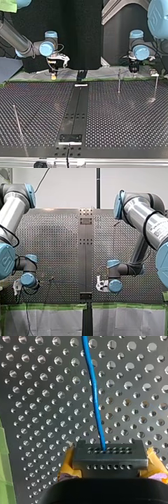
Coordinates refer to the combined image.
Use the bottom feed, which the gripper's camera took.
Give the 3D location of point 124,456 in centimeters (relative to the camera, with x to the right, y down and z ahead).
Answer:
(2.2, 2.0, 11.4)

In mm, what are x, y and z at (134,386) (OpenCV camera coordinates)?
(54, -36, 227)

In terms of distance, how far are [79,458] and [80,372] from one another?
0.143 metres

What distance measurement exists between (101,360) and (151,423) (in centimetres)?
9.0

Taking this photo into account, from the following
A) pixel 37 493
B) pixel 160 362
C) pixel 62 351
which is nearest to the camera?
pixel 160 362

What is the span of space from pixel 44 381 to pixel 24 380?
0.026m

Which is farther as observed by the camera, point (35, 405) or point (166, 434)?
point (35, 405)

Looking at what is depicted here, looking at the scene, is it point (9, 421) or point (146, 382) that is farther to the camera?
point (9, 421)

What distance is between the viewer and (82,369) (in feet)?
0.777

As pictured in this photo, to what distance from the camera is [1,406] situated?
0.298 meters

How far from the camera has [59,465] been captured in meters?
0.317

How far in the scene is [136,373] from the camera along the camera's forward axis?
0.219m

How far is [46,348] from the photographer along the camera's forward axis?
0.239 m

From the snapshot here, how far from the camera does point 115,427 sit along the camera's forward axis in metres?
0.256

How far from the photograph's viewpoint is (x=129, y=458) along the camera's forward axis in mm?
113

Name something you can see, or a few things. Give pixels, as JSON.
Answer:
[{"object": "blue cable", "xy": [94, 399]}]

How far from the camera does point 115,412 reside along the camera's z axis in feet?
0.811
